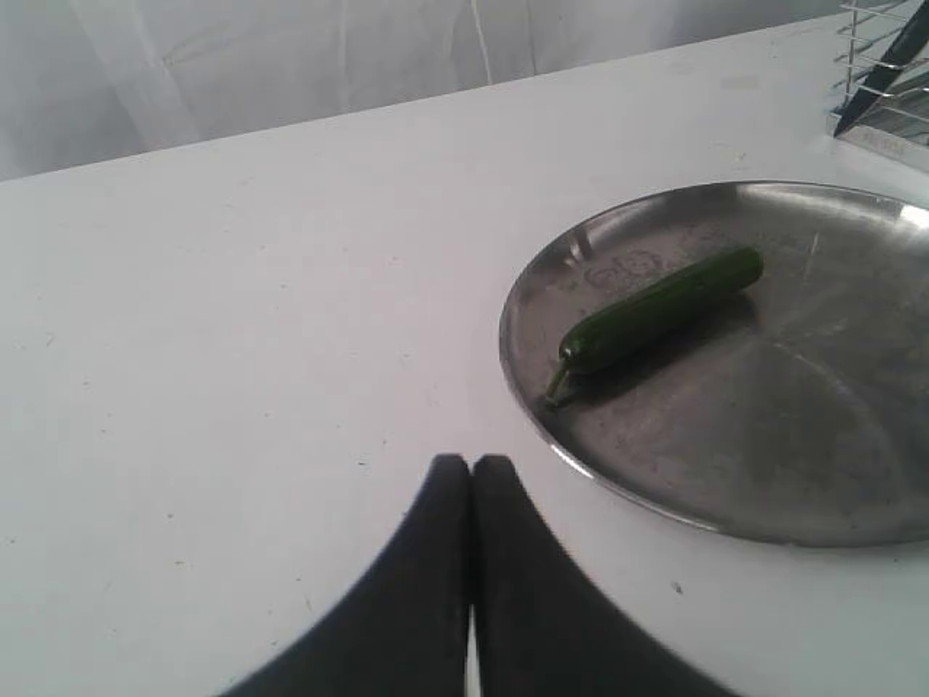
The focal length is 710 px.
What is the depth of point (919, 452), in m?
0.255
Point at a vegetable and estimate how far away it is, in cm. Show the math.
Location: (656, 308)
Edge pixels: (634, 294), (659, 336)
Size in pixels = sqrt((659 - 634)^2 + (336 - 294)^2) = 49 px
Real size: about 2.1 cm
Depth = focal length * real size / size in pixels = 710 * 2.1 / 49 = 30.4 cm
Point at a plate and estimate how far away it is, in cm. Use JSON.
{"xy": [755, 452], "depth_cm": 26.6}
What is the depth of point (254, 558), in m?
0.262
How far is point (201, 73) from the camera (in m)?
0.644
